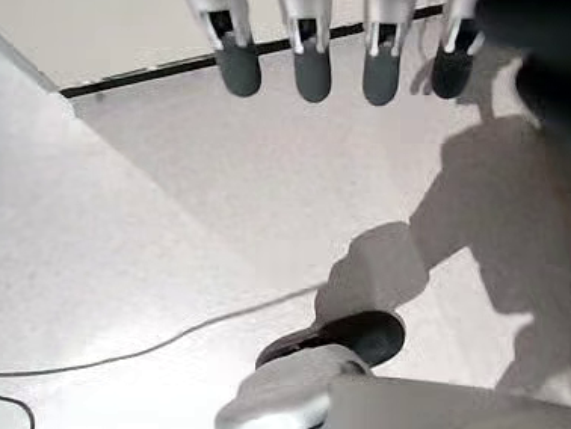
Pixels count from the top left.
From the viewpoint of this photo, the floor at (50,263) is 0.73 metres away.
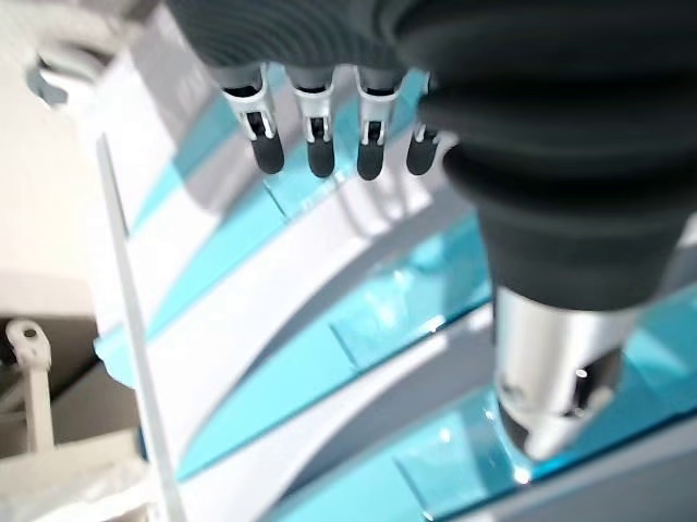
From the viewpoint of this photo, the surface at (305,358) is 0.20 metres away.
